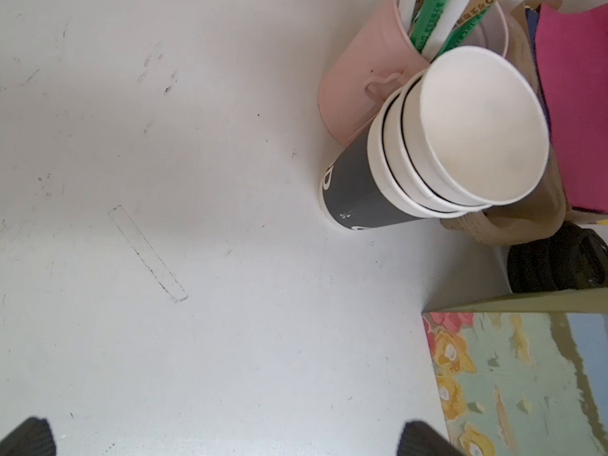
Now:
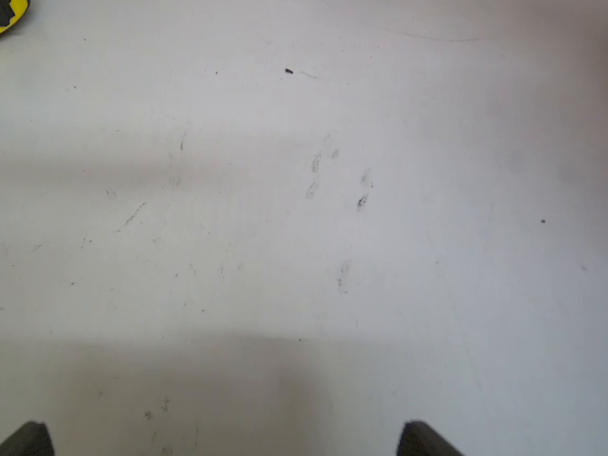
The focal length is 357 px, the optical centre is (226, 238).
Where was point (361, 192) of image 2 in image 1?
[169, 84]
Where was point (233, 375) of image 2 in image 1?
[83, 167]
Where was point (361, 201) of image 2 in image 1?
[167, 89]
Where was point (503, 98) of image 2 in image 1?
[271, 36]
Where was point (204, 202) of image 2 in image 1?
[75, 75]
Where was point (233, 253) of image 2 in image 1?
[90, 108]
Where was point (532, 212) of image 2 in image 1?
[255, 109]
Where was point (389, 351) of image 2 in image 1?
[160, 165]
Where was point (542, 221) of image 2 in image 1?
[258, 114]
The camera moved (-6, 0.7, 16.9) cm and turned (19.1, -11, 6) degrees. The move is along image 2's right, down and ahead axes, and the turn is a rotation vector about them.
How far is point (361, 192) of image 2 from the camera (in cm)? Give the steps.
Same point in image 1: (169, 84)
Lens distortion: small, but non-square pixels can throw off triangulation
Estimated depth ~ 17.5 cm
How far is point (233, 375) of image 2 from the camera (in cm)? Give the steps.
Same point in image 1: (83, 167)
Lens distortion: small, but non-square pixels can throw off triangulation
Estimated depth ~ 13.5 cm
